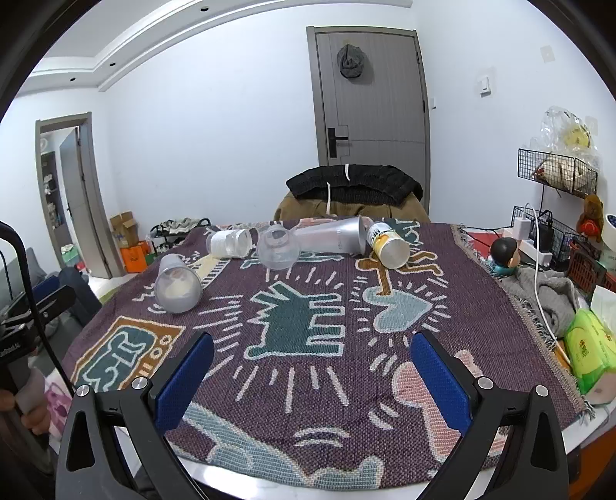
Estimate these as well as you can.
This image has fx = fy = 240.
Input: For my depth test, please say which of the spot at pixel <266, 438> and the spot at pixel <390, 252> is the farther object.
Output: the spot at pixel <390, 252>
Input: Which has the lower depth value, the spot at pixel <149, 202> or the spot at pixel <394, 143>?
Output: the spot at pixel <394, 143>
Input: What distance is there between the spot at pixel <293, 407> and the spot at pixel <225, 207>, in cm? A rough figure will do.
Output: approx. 202 cm
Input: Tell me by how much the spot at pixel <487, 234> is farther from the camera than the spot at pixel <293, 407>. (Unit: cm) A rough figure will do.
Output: approx. 36 cm
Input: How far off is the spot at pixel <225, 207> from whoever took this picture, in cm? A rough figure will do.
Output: approx. 197 cm
